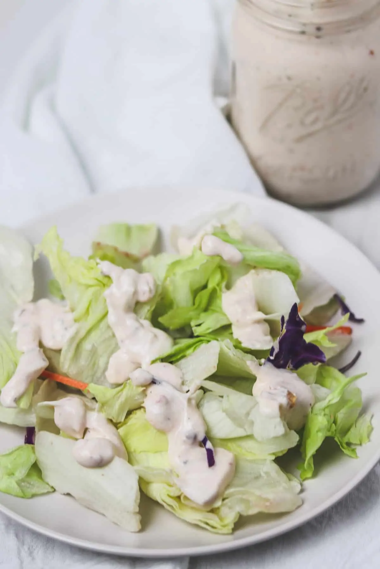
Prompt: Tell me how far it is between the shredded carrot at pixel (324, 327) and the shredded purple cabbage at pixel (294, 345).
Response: ~50 millimetres

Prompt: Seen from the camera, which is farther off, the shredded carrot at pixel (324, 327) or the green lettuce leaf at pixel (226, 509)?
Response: The shredded carrot

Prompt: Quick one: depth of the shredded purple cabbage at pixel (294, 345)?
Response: ~484 millimetres

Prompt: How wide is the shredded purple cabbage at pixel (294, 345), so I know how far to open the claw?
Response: ~21 millimetres

